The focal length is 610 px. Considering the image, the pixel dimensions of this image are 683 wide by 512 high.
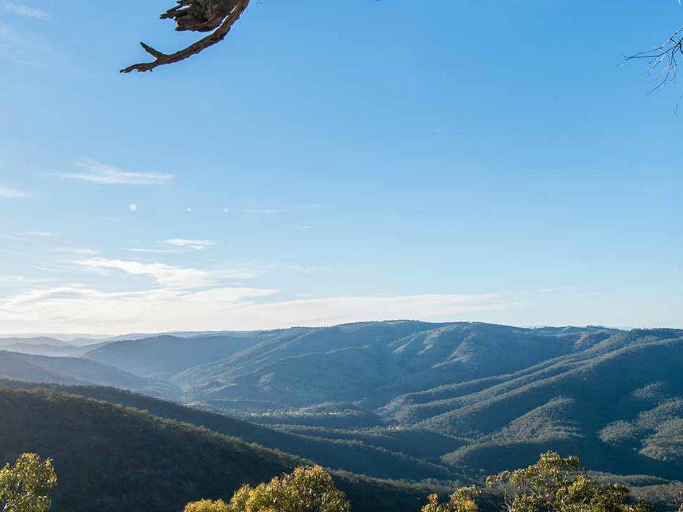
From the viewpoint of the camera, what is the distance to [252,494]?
21.1m

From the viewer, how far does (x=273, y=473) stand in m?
58.9

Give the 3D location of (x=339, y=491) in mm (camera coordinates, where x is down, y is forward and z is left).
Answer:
(8405, 20984, -26)

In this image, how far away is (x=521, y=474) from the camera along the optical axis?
755 inches

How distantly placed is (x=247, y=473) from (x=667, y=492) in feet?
162

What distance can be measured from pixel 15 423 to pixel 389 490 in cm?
3369

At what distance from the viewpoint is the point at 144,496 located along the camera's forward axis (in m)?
52.1

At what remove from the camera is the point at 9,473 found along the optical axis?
12597 millimetres

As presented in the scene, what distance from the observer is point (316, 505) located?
69.3ft

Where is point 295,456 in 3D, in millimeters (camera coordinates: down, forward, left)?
(23415, 70039, 4843)

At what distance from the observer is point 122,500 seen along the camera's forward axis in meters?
51.0

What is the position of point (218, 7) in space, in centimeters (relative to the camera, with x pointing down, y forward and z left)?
(-94, 267, 43)

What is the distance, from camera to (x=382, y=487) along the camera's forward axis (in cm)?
6341

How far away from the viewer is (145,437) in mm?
59414
